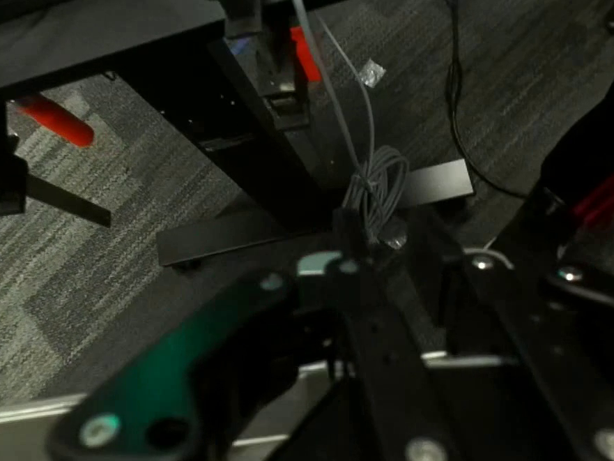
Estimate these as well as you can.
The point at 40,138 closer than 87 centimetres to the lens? no
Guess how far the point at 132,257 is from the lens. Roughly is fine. Around 122 centimetres.
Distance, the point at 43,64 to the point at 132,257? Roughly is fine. Somewhere around 86 centimetres.
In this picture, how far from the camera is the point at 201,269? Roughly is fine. The point at 201,269 sits about 116 centimetres away.
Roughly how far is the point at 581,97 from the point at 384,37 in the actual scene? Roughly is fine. Close to 45 centimetres.
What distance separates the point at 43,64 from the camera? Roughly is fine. It's roughly 40 centimetres from the lens.
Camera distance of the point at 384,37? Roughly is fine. Roughly 120 centimetres from the viewpoint.
